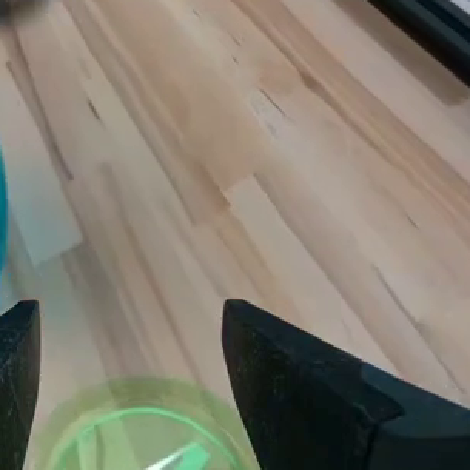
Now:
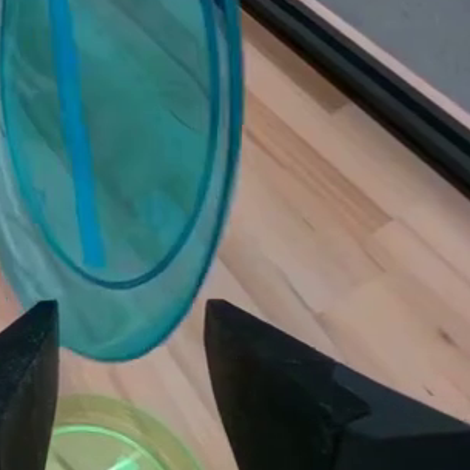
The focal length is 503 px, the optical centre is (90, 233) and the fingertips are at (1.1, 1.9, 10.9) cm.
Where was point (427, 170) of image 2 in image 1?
out of view
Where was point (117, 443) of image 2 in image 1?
[186, 427]
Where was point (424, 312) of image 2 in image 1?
out of view
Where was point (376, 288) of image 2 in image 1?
out of view
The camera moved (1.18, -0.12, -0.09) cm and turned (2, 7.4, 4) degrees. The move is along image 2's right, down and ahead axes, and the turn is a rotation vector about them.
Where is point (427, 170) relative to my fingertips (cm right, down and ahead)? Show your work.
Same point in image 1: out of view, so can't triangulate
Depth ≈ 29.3 cm
Right of the camera ≈ 19.9 cm
Down from the camera ≈ -3.7 cm
Offset = (right, down, depth) − fingertips = (19.9, -3.7, 29.3) − (1.1, 1.9, 10.9) = (18.8, -5.6, 18.4) cm
Would closing now pinch that exact spot? no
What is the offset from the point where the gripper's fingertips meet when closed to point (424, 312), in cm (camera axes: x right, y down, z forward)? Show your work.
Same point in image 1: out of view, so can't triangulate
Depth ≈ 26.3 cm
Right of the camera ≈ 17.7 cm
Down from the camera ≈ 4.2 cm
Offset = (right, down, depth) − fingertips = (17.7, 4.2, 26.3) − (1.1, 1.9, 10.9) = (16.6, 2.3, 15.4) cm
Would closing now pinch that exact spot? no
